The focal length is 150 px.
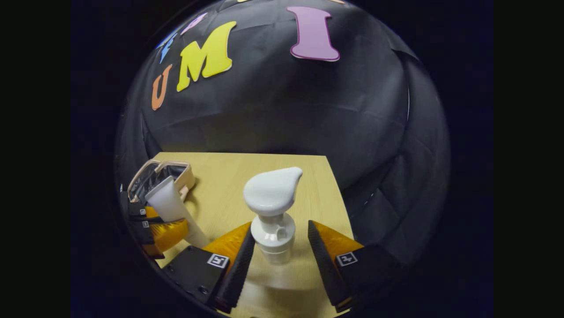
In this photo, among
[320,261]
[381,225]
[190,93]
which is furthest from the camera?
[381,225]

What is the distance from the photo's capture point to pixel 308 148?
594 millimetres

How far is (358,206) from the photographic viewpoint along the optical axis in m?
0.844

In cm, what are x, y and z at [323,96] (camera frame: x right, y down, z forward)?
(15.6, -31.6, 45.0)

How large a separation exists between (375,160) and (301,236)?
0.571m

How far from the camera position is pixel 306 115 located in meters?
0.503

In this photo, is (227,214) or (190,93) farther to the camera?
(190,93)

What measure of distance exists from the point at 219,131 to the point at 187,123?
190 millimetres

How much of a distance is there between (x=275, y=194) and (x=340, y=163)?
0.600 m

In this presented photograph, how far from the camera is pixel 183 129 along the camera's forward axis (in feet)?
1.877

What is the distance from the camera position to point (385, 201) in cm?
64.6

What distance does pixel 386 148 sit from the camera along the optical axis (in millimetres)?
554

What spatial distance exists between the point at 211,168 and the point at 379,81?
792mm

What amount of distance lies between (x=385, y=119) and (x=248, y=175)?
0.623 m

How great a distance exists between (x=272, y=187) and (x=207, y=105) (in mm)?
605

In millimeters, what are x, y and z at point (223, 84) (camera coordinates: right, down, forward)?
(-226, -391, 435)

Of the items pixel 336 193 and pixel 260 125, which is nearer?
pixel 336 193

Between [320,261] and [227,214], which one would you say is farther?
[227,214]

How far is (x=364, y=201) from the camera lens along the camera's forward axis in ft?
2.635

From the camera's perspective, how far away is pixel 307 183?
0.426 meters

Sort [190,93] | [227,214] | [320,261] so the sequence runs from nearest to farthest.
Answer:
[320,261]
[227,214]
[190,93]

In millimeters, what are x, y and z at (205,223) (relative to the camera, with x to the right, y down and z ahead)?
(-189, 146, 307)

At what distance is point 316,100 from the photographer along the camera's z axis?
46.2cm
